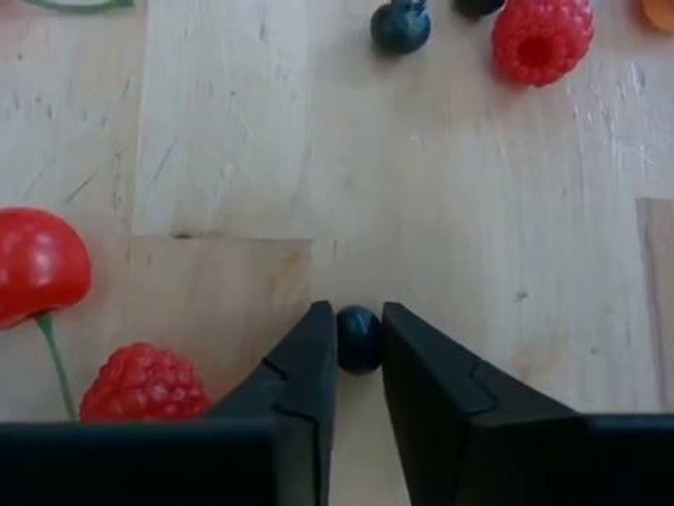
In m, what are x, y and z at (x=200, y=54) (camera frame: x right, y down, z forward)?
(-0.035, -0.051, 0.117)

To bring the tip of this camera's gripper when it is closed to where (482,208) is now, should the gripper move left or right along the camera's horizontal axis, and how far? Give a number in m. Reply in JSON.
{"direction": "right", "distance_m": 0.030}

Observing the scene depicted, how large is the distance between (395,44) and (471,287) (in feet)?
0.21

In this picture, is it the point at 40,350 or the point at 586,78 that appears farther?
the point at 586,78

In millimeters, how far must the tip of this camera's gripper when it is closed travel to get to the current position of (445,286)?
23

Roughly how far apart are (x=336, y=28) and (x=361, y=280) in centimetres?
6.7

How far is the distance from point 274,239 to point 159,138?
38 mm

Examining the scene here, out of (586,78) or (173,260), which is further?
(586,78)

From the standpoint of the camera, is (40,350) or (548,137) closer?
(40,350)

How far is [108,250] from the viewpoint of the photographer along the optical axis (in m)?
0.11

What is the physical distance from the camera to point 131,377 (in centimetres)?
9.1

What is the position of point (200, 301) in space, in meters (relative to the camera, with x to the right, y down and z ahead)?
(-0.033, 0.011, 0.108)

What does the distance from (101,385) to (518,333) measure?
9.7 cm

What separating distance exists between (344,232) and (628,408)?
0.08m

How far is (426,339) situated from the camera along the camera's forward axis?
0.09m

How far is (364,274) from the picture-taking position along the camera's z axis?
113 millimetres

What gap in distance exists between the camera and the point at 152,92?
0.11m

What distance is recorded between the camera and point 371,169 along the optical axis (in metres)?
0.12

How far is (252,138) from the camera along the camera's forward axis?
0.12 m

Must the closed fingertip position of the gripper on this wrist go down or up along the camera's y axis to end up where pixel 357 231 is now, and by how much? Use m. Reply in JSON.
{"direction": "up", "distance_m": 0.024}

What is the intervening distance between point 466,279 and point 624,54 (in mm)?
81

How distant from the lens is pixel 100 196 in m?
0.11

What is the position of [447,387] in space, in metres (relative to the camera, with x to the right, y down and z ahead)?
(0.016, 0.020, 0.069)

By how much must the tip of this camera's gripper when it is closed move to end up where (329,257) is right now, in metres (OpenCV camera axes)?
(-0.009, -0.017, 0.004)

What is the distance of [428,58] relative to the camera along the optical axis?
12.4cm
